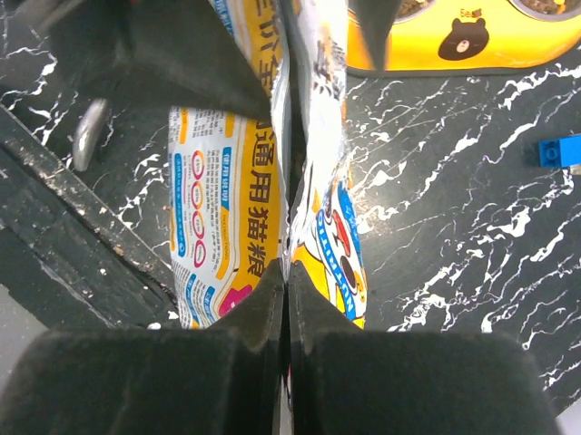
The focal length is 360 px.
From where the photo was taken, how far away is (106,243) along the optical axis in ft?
1.358

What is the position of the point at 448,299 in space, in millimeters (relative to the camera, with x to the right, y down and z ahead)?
(201, 100, 451)

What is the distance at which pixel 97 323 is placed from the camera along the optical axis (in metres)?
0.421

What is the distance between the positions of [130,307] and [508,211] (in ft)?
1.570

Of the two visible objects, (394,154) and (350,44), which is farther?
(394,154)

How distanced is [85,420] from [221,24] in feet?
0.418

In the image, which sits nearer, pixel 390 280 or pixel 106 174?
pixel 106 174

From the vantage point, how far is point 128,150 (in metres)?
0.395

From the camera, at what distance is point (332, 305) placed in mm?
95

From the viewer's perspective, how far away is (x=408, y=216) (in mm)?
431

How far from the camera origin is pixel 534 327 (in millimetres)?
467

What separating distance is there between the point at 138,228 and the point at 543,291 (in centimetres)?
51.5

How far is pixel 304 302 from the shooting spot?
0.316 ft

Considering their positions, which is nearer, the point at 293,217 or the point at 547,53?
the point at 293,217

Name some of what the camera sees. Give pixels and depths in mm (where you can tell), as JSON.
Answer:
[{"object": "yellow double bowl", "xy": [454, 41], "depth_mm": 365}, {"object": "foil", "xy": [227, 181]}]

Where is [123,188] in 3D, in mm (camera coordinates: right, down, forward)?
(-190, -37, 401)

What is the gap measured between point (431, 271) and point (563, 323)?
0.203 meters

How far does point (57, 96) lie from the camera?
380 millimetres
